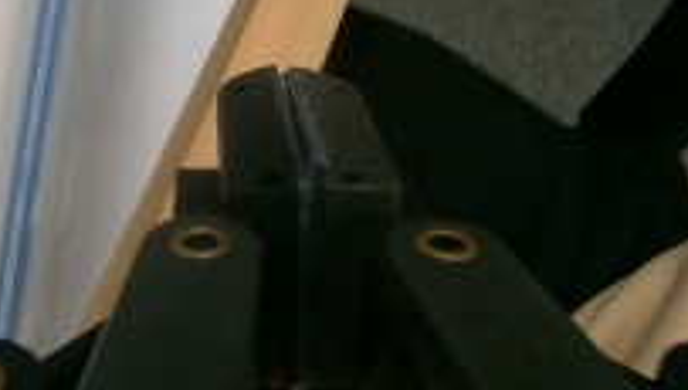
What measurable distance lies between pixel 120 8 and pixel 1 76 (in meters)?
0.042

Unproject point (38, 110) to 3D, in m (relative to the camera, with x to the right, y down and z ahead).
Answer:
(-0.082, -0.023, 0.188)

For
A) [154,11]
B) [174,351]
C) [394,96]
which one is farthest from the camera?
[394,96]

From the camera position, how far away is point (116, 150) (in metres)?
0.194

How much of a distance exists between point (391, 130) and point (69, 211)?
0.638 ft

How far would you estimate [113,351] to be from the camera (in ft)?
0.205

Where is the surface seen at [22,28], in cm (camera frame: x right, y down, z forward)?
(-9.0, -4.7, 19.4)

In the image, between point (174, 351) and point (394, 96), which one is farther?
point (394, 96)

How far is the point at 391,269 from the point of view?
3.09 inches

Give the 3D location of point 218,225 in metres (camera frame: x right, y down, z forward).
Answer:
(-0.014, 0.003, 0.082)

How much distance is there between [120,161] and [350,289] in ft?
0.394

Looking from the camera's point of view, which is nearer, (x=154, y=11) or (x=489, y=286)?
(x=489, y=286)

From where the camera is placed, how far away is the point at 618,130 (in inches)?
18.66

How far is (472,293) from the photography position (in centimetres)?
7.5

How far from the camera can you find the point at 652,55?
436 mm

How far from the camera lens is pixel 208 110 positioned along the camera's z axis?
8.43 inches

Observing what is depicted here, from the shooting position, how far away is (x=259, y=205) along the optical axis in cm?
8.9

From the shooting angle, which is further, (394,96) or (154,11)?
(394,96)

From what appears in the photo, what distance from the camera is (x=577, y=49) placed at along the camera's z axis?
1244 millimetres

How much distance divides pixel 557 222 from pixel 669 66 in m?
0.133

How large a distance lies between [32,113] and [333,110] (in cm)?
11.1

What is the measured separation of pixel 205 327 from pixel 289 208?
2.6 cm

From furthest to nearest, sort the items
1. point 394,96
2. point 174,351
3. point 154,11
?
point 394,96
point 154,11
point 174,351
